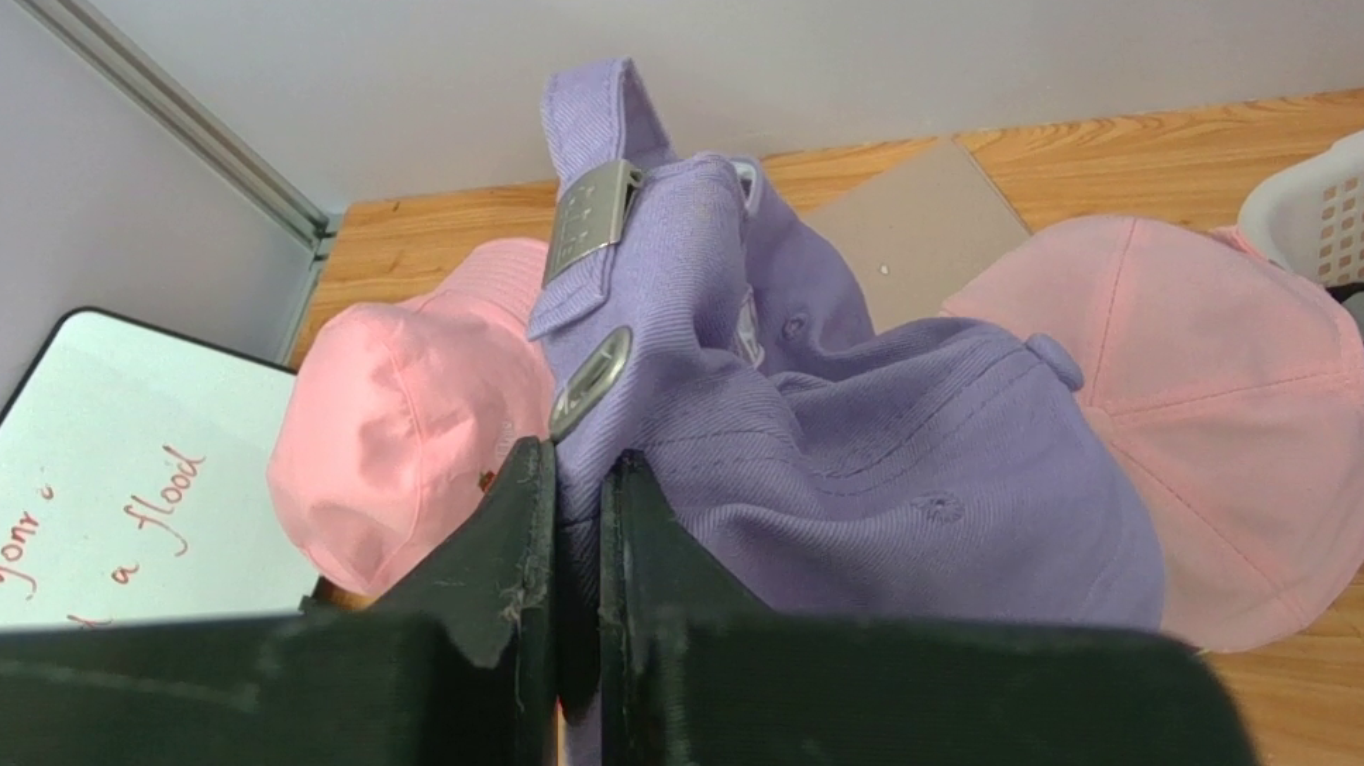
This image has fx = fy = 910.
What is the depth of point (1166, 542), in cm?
31.9
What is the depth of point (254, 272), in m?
0.97
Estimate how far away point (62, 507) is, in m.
0.72
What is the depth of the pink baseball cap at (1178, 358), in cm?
33.7
